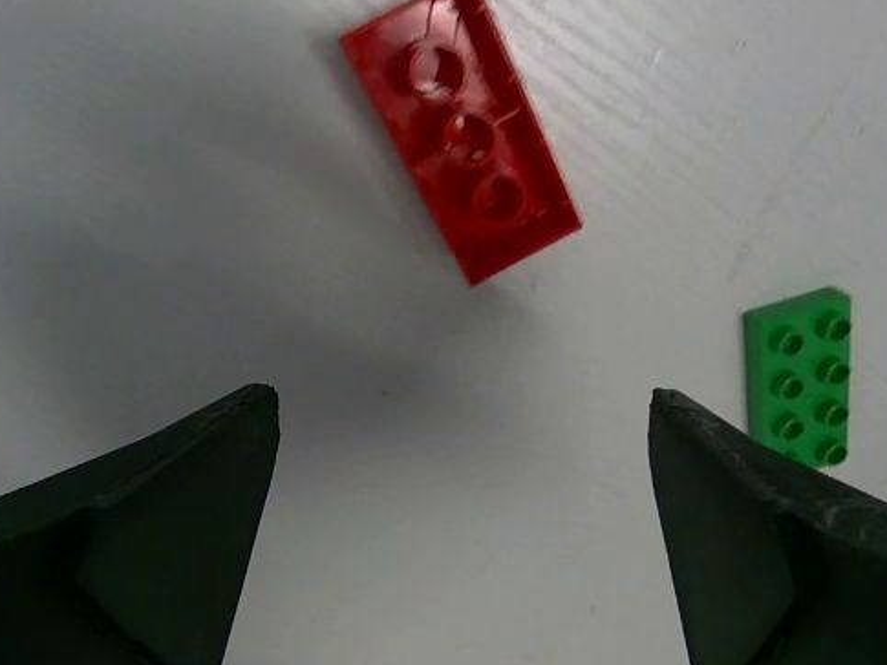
- the small green brick near [798, 335] left or right of hand: Right
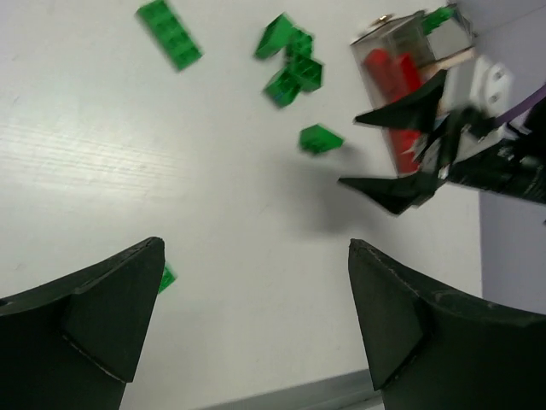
- the small green brick near [277, 33] left or right of hand: Right
